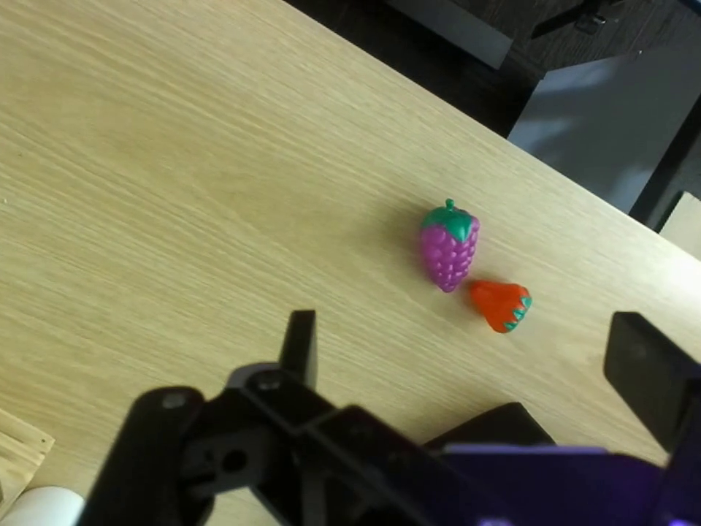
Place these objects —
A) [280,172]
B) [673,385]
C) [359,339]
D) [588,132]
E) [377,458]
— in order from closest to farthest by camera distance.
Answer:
[377,458] < [673,385] < [280,172] < [359,339] < [588,132]

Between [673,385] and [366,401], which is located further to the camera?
[366,401]

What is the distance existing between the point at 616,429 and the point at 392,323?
276 millimetres

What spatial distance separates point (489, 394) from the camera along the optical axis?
20.20 inches

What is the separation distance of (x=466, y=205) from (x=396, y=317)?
0.12 meters

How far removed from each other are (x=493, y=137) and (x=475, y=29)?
31.66 inches

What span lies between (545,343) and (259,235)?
289 millimetres

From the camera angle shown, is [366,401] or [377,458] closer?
[377,458]

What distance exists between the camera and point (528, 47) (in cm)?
121.6

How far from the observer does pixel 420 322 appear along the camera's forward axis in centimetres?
48.4

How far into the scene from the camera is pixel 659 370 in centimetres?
13.1

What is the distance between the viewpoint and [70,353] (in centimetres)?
43.7

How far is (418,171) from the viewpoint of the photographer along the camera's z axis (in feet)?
1.48

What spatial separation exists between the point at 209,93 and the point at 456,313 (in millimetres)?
279

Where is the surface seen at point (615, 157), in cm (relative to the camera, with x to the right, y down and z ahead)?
(40.2, -16.0, 80.2)

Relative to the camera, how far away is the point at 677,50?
2.533 feet

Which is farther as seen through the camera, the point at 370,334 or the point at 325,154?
the point at 370,334

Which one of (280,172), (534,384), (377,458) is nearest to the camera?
(377,458)

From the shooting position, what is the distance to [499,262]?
484 mm

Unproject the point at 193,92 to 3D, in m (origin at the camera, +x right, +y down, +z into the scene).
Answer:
(-0.118, -0.129, 0.410)

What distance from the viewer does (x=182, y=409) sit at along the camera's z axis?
105 mm

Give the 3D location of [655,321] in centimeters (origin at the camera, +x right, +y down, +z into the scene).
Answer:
(30.4, 5.8, 52.7)

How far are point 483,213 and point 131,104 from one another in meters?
0.30
